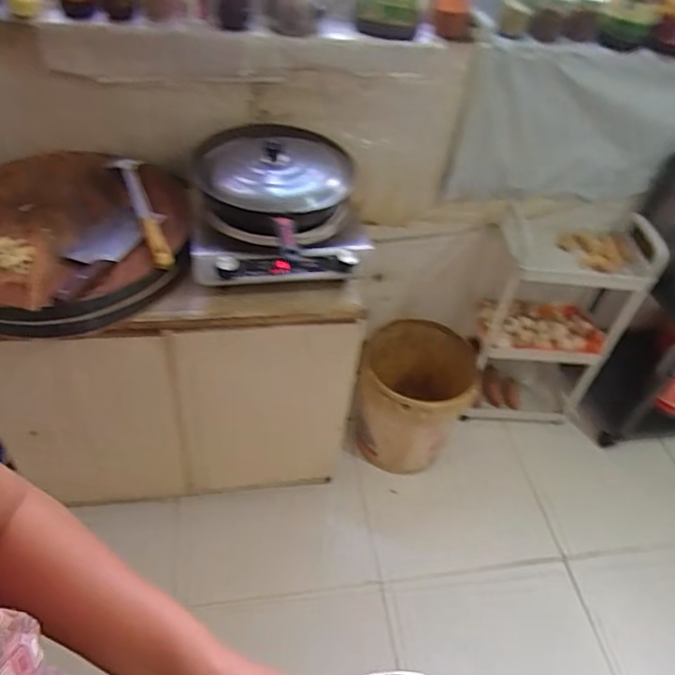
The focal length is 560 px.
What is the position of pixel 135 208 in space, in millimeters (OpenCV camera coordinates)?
(-364, -233, 1004)

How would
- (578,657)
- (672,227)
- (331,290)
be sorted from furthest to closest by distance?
(672,227) > (578,657) > (331,290)

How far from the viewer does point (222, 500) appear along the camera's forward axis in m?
1.40

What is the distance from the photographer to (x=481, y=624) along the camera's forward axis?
1281mm

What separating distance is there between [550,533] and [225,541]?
0.82 meters

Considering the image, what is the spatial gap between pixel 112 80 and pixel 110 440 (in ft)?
2.28

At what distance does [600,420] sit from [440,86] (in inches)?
39.29

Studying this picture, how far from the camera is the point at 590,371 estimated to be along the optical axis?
1469 mm

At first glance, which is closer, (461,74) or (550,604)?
(461,74)

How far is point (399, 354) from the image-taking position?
154.8cm

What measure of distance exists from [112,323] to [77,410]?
0.23m

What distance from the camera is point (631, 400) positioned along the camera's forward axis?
1473mm

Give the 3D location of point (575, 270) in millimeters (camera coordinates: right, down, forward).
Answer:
(571, -160, 1338)

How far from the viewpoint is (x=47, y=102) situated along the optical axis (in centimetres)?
103.9

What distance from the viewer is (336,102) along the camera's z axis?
1129 millimetres

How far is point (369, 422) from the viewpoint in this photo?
1.52m

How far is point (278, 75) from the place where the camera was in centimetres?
107.1

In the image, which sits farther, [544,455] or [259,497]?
[544,455]

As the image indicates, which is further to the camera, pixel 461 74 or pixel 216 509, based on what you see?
pixel 216 509

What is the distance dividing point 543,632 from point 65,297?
1.23 metres

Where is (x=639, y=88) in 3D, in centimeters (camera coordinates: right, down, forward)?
(65.6, -54.0, 121.0)

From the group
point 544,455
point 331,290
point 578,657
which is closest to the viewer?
point 331,290

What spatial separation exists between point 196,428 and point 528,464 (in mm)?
956
